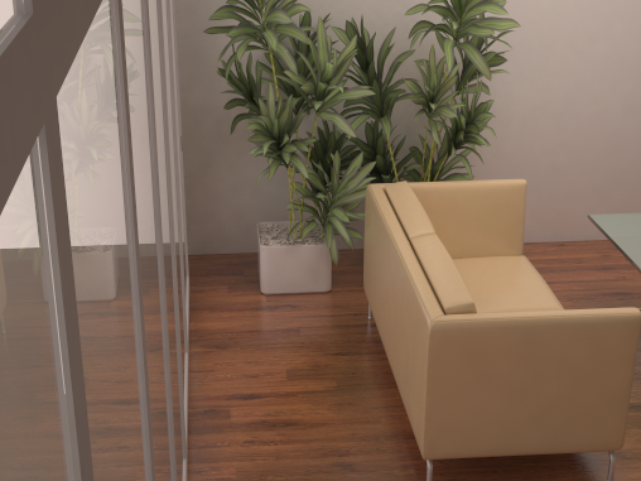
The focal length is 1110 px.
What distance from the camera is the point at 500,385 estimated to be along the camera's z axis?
178 inches

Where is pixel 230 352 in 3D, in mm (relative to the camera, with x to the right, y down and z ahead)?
(-483, 600, 5903)

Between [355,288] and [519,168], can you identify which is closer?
[355,288]

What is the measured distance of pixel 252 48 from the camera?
6163mm

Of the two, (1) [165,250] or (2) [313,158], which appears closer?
(1) [165,250]

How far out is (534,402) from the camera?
4.57 metres

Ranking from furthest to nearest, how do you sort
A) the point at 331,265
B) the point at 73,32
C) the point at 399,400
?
the point at 331,265 → the point at 399,400 → the point at 73,32

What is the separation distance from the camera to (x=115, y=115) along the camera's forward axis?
192cm

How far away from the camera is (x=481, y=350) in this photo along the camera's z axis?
446 centimetres

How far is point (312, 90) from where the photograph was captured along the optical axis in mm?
6033

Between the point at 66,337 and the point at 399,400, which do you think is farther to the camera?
the point at 399,400

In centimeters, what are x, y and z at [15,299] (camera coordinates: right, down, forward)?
(-24, 5, 87)

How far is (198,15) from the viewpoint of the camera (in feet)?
22.0

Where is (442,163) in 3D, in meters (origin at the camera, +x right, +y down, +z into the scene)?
(0.71, -0.45, 6.63)

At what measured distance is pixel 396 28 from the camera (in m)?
6.86

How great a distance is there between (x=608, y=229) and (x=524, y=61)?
1.44 meters

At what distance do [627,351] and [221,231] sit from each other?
3303mm

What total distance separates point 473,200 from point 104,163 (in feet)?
14.8

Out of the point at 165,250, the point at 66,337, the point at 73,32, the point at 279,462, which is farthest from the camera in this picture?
the point at 279,462

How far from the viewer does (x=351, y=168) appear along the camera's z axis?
6.43 meters

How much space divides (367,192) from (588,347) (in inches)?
72.6

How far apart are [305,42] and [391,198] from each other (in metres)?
0.98

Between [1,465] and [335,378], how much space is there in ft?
16.1
